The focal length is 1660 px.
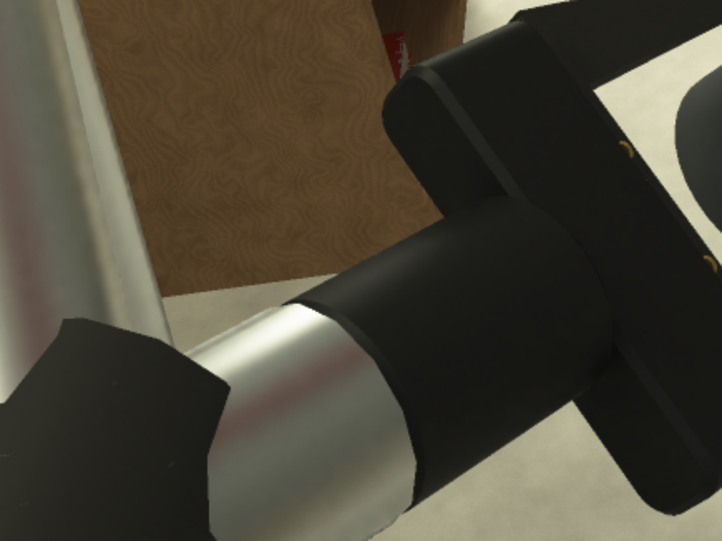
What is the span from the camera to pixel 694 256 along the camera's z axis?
38.9 centimetres

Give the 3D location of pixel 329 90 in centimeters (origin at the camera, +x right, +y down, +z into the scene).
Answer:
(-1.8, -10.2, 93.8)

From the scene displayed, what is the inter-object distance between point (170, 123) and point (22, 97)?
630mm

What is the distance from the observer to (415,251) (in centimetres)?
35.3

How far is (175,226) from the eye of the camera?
1018mm

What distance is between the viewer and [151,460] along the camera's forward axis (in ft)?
0.964

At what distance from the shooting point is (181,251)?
1.031 metres

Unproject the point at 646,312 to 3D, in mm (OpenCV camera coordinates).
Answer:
(65, 10, 376)

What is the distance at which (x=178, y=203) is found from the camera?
1.005 metres

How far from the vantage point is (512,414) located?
1.144ft

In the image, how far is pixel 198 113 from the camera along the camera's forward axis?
3.144ft

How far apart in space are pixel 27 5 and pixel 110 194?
7.65 inches

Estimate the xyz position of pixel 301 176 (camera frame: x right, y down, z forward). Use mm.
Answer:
(-35, -55, 982)

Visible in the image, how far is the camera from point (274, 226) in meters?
1.010
